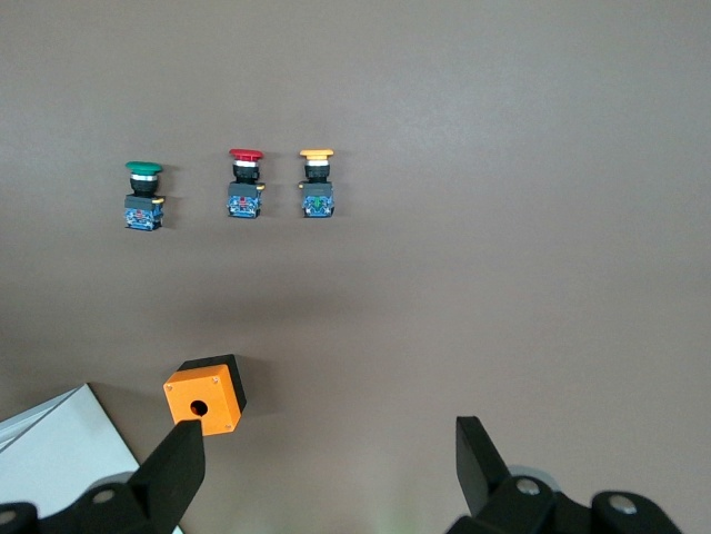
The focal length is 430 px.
Q: how do i move the hand so it points straight at the green-capped button @ (139, 167), left/right and up/down
I need it in mm. A rough figure will do. Use a full sentence.
A: The in-plane displacement between the gripper axis and the green-capped button @ (139, 167) amounts to 238 mm left and 137 mm up.
Q: How far to go forward till I'm level with the red-capped button @ (242, 155) (mm)? A rough figure will do. Use a full sentence.
A: The approach-axis offset between the TCP and the red-capped button @ (242, 155) is 343 mm.
Q: Determine the lateral and vertical displacement of the end effector required to align it with the red-capped button @ (242, 155) in the gripper's own frame. I need it in mm. A rough figure will do. Use a full sentence.
A: The in-plane displacement between the gripper axis and the red-capped button @ (242, 155) amounts to 116 mm left and 150 mm up.
Q: How far left or right should I steer the arm to line up with the orange box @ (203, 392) (mm)? A rough figure will do. Use a full sentence.
A: The arm's lateral step to align the jaws with the orange box is 174 mm left.
